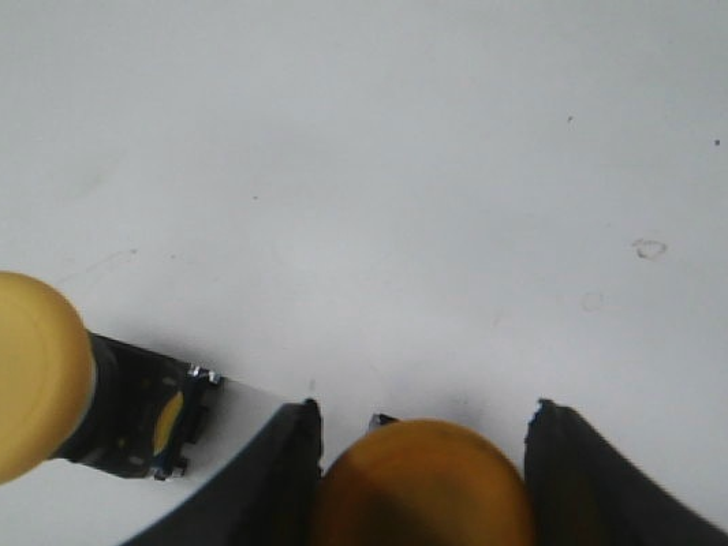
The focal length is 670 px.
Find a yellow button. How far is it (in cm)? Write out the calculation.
Pixel: (40, 362)
Endpoints: (40, 283), (40, 462)
Span in the image = 462 − 283 = 179 px
Actual span ≈ 3.2 cm
Distance from the camera = focal length × actual span ÷ span in the image = 670 × 3.2 ÷ 179 = 12.0 cm
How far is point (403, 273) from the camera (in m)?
0.199
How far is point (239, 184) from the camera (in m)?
0.208
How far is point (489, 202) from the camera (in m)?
0.204
